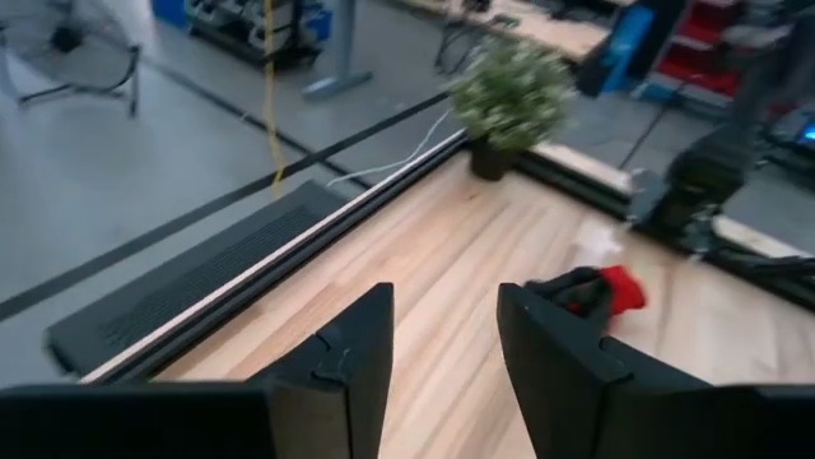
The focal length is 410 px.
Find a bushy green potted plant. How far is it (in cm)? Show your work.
Pixel: (511, 91)
Edges: (467, 131), (557, 56)
Size in the image = √((557 - 467)² + (131 - 56)²) = 117 px
Physical size ≈ 16.4 cm
Depth = focal length × physical size / size in the image = 410 × 16.4 / 117 = 57.5 cm
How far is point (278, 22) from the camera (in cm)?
267.3
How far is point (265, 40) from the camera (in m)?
2.493
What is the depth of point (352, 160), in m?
2.257
